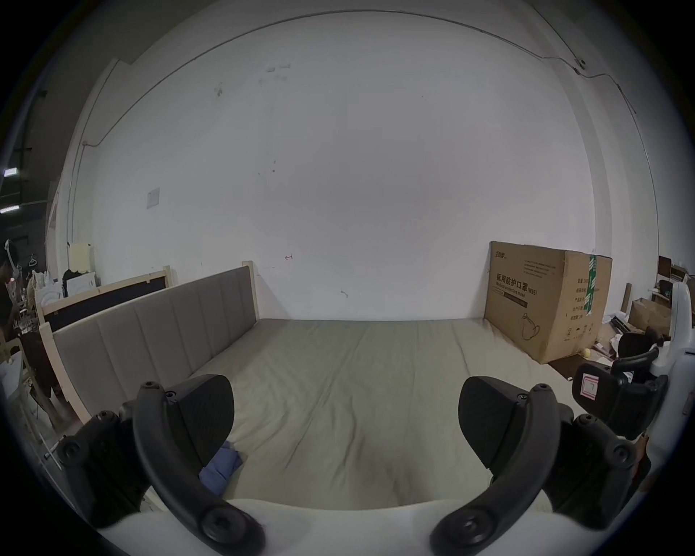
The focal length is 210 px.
### Estimate how far the point at (x=202, y=193) lies from the point at (x=470, y=267) in the physical scene. A rough figure will do. Don't use digits.
One thousand eight hundred seventy-four millimetres.

### What is the Euclidean distance between the point at (x=247, y=316) and the point at (x=364, y=255)? A rough figure will do. Don't use digits.
Seven hundred eighty millimetres.

### What depth would a depth sensor at the camera report for the point at (x=202, y=193)? A rough figure will do. Don't use digits.
One thousand one hundred fifty-one millimetres.

### Could you estimate how far the point at (x=491, y=187) is from the camera? A rough figure will do. Don't use digits.
One thousand six millimetres.

### Distance of the point at (x=336, y=152) from the lens? A rough figure will do. Don't use digits.
One thousand fifty-five millimetres.

### How far from the camera would you say the point at (x=247, y=316) is? A rough figure will do. Don't use digits.
One thousand one hundred fifteen millimetres.

### What distance separates the point at (x=470, y=267) from the camera? A rough figure will do. Don't use digits.
One thousand one hundred twenty-four millimetres.

